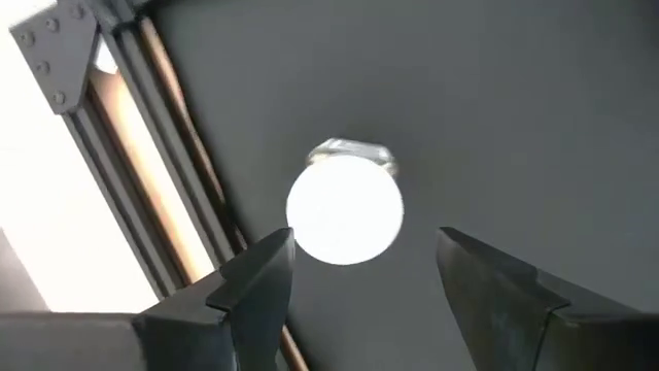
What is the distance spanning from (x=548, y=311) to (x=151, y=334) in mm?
62

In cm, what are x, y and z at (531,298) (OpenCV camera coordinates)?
(3.7, 2.0, 6.2)

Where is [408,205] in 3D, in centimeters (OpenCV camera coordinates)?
(5.5, 1.2, 24.0)

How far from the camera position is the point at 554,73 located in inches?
8.47

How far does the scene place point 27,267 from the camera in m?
0.28

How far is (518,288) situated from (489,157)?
18.3 centimetres

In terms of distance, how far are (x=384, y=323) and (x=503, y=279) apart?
8.25 inches

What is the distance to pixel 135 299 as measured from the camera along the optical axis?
0.866ft

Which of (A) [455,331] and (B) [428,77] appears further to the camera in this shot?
(A) [455,331]

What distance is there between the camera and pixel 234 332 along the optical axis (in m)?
0.06

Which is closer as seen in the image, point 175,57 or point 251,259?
point 251,259

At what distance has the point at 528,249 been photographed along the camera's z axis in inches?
9.43

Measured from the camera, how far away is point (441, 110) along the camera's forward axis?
22.6 centimetres

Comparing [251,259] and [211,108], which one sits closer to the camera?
[251,259]

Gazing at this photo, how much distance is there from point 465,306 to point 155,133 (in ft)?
0.73

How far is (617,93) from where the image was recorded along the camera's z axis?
214 millimetres

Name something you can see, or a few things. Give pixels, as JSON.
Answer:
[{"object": "white-capped jar", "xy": [345, 210]}]

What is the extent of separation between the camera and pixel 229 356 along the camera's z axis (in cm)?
6.0
